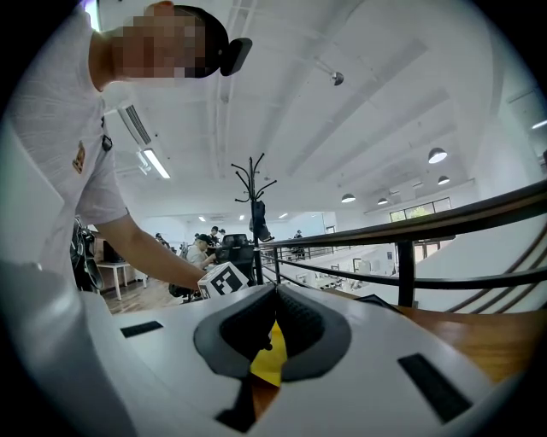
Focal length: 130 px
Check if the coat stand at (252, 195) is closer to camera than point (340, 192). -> yep
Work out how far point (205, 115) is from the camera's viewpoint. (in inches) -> approximately 86.0 in
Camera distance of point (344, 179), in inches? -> approximately 225.2 in
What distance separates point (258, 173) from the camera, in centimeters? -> approximately 490.0 cm
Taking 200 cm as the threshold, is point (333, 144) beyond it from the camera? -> yep
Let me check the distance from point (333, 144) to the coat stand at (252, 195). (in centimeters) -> approximately 413.0 cm
